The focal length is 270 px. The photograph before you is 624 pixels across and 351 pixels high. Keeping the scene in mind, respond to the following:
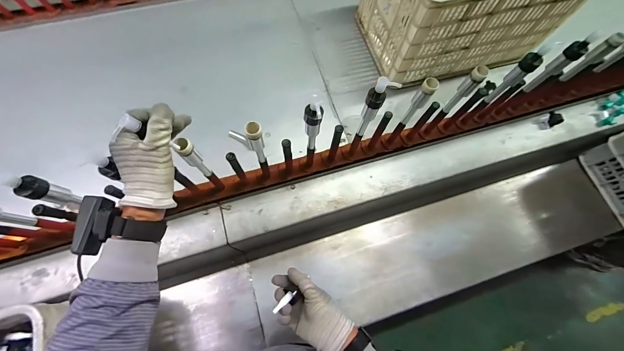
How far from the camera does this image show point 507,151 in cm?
68.7

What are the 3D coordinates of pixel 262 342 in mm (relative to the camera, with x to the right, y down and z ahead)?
(-124, 418, 666)

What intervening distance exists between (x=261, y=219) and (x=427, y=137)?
44.3 centimetres

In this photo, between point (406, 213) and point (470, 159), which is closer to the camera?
point (470, 159)

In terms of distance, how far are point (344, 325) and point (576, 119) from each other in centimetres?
85.8

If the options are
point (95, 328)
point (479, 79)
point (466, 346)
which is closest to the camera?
point (95, 328)

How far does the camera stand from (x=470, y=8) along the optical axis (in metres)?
0.541

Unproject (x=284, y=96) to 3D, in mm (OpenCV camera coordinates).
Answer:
(-73, -212, 711)

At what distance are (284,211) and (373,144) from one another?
0.849ft

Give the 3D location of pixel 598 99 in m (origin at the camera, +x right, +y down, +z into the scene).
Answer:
(0.819, -0.219, 0.761)

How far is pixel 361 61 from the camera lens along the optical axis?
0.763 meters

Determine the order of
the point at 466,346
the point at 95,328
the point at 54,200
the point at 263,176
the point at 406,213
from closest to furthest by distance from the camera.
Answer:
the point at 95,328
the point at 54,200
the point at 263,176
the point at 406,213
the point at 466,346

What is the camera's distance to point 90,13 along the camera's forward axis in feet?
2.402

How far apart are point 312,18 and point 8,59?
2.627ft

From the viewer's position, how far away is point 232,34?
0.700 m

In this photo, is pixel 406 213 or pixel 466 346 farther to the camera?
pixel 466 346

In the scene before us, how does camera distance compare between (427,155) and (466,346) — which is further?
(466,346)

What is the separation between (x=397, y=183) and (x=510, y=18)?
18.03 inches

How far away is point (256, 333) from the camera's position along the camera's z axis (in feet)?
2.214

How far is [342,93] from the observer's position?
724mm

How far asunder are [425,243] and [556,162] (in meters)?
0.535

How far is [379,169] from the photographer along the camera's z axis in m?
0.643

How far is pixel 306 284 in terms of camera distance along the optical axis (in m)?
0.443
